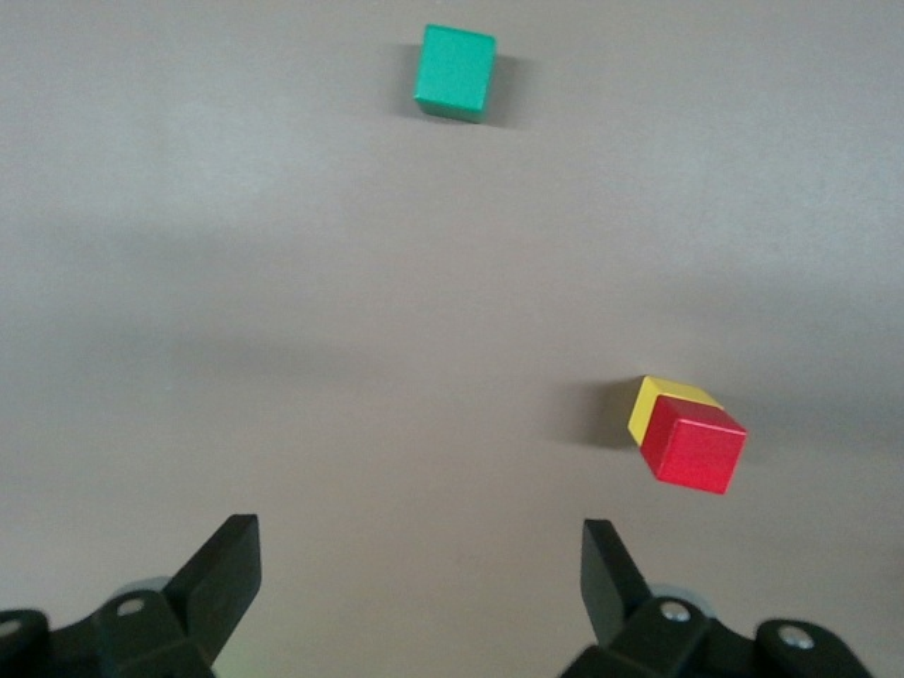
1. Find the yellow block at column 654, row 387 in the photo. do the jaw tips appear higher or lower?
lower
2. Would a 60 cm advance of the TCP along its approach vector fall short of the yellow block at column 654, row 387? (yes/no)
no
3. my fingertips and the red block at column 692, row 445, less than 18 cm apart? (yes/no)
no
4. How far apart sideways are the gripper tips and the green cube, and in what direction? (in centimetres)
right 1.0 cm
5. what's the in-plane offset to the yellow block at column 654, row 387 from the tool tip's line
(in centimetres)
right 16.7 cm / up 0.5 cm
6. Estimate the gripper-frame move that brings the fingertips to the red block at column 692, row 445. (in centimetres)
right 17.0 cm / down 2.4 cm / forward 20.4 cm
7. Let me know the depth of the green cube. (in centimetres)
37.1 cm
